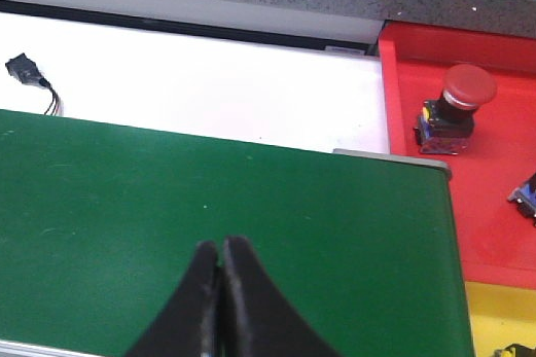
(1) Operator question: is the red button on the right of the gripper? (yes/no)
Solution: yes
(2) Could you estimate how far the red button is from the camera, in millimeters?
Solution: 372
